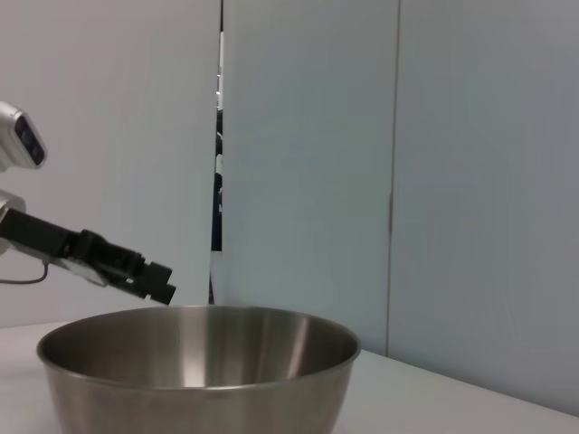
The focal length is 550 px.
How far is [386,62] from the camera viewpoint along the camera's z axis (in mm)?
674

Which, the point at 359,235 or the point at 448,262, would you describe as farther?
the point at 359,235

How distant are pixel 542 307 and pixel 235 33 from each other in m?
0.637

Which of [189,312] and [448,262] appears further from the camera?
[448,262]

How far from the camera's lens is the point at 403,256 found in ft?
2.187

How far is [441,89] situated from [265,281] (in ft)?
1.366

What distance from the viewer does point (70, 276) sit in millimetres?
809

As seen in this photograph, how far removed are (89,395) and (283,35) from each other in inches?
25.30

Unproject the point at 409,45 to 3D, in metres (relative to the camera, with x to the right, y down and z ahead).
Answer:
(0.134, -0.203, 0.648)

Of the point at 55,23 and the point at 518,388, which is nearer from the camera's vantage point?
the point at 518,388

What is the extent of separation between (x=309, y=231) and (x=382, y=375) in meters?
0.250

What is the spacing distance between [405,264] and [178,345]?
30.6cm

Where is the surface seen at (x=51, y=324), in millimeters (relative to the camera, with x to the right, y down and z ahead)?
(-352, 153, 796)

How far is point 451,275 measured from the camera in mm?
616

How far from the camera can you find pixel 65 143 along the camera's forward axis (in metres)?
0.786

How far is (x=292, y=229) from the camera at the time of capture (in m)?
0.821

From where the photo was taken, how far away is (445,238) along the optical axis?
0.620 m

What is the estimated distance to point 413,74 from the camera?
64.5cm

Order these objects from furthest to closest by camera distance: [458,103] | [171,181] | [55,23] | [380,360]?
[171,181], [55,23], [380,360], [458,103]

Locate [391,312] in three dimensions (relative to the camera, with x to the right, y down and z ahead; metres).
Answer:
(0.120, 0.118, 0.685)

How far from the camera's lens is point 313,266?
0.789 meters

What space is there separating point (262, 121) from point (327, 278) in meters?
0.273

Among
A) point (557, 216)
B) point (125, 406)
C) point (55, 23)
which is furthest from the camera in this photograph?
point (55, 23)
